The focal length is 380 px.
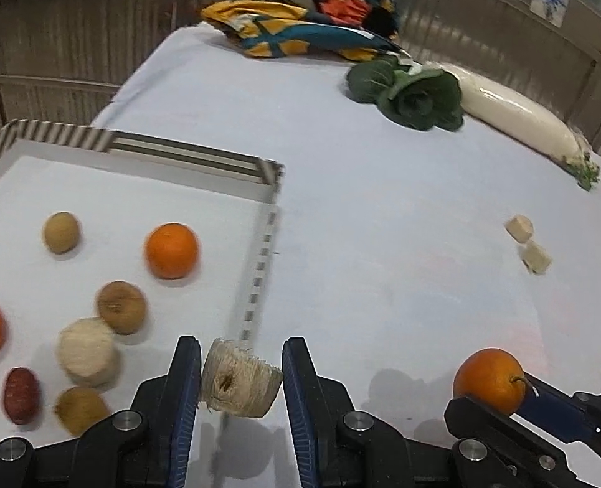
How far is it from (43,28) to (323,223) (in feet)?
2.908

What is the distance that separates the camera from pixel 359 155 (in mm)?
360

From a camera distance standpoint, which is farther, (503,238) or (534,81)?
(534,81)

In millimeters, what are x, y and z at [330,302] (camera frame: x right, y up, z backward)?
(19, -36, -236)

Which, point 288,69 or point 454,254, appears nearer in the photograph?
point 454,254

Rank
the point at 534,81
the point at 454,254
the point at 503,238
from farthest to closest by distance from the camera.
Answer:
the point at 534,81, the point at 503,238, the point at 454,254

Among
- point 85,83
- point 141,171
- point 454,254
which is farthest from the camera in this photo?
point 85,83

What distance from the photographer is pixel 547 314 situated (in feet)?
0.925

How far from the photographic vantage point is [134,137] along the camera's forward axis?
25.0 centimetres

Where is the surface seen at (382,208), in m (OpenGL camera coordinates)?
(0.068, 0.029, -0.312)

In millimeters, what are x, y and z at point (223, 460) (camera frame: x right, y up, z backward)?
(-33, -101, -156)

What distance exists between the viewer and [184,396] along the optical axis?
8.7cm

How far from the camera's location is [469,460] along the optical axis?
0.220ft

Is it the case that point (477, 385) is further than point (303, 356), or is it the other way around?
point (477, 385)

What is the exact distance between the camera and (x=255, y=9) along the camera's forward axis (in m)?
0.465

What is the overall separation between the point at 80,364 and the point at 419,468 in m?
0.149

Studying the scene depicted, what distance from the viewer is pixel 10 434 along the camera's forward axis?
0.418ft

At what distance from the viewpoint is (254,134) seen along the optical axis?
34.3 centimetres

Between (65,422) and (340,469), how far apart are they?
0.128 metres

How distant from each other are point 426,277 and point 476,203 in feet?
0.455

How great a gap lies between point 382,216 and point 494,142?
30.6 cm

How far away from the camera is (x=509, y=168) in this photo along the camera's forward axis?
0.441m

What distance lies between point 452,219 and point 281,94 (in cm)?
23.3
